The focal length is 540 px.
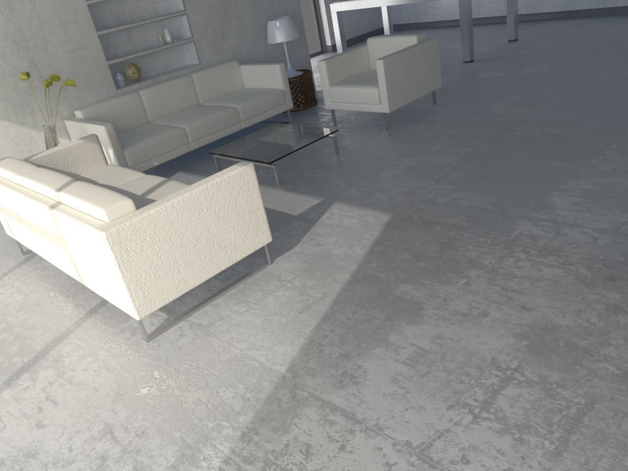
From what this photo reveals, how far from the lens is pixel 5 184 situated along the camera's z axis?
10.3 feet

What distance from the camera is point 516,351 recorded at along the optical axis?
200cm

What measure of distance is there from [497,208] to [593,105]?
1.88m

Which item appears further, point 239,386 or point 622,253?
point 622,253

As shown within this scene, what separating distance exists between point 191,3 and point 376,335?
4279 millimetres

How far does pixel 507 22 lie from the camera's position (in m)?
6.92

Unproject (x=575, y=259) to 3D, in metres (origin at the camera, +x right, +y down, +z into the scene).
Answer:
(1.18, 0.11, 2.44)

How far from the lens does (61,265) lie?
294cm

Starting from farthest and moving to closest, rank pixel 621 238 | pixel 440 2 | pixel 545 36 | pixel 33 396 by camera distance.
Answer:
pixel 440 2 > pixel 545 36 > pixel 621 238 > pixel 33 396

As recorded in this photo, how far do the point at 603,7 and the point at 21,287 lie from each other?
7.68 meters

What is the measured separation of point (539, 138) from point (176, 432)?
313 centimetres

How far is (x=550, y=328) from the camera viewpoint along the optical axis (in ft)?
6.80

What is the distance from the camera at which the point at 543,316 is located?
2.14m

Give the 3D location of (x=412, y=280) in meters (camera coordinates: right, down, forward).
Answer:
(0.46, 0.21, 2.54)

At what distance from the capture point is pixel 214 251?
2585 millimetres

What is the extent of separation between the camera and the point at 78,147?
3799 millimetres

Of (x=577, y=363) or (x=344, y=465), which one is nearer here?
(x=344, y=465)

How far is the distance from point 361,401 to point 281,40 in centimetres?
448

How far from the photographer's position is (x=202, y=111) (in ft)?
16.0

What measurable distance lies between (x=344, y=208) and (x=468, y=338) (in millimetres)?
1468

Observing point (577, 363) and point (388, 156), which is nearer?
point (577, 363)

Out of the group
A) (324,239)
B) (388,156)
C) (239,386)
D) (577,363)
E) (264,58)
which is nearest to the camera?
(577,363)

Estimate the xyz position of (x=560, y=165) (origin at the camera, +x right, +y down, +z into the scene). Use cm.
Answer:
(152, -43, 336)
